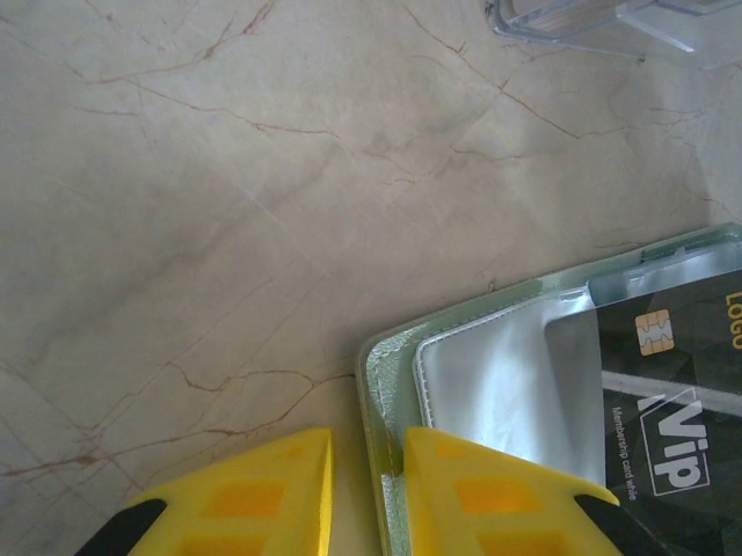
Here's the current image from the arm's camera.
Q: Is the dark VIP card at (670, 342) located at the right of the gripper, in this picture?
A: yes
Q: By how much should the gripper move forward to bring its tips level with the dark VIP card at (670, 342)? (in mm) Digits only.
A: 30
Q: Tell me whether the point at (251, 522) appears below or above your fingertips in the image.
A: below
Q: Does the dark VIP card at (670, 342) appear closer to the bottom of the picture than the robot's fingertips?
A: no
